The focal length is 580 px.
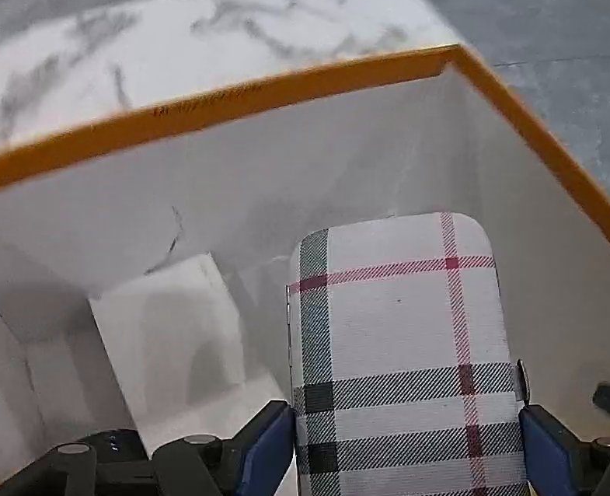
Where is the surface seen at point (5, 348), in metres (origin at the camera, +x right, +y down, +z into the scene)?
(-0.121, 0.037, 0.207)

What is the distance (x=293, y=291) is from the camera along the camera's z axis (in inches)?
6.32

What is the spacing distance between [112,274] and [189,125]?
7.6 centimetres

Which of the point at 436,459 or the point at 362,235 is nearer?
the point at 436,459

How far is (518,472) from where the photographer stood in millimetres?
126

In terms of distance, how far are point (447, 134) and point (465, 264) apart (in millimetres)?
119

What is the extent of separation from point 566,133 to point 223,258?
96.9 cm

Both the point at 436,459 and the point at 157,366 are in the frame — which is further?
the point at 157,366

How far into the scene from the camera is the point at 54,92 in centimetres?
35.4

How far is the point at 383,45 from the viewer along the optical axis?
41.9cm

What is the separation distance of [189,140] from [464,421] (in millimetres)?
131

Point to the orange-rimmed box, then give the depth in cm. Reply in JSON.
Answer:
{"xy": [221, 100], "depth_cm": 19.3}

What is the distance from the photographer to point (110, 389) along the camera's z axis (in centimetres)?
24.2

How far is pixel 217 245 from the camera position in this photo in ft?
0.840

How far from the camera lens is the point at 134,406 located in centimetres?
21.0

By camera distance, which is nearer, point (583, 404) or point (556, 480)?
point (556, 480)

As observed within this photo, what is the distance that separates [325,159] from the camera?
9.68 inches

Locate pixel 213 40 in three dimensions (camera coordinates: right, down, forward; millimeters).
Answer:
(-70, -148, 399)
